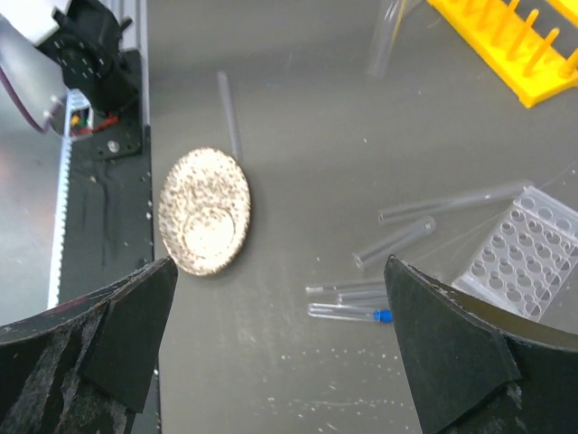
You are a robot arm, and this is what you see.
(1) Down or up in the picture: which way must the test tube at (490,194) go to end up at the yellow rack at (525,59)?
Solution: Up
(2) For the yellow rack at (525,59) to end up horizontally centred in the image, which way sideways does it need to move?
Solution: Left
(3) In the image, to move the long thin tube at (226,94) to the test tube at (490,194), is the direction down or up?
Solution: Down
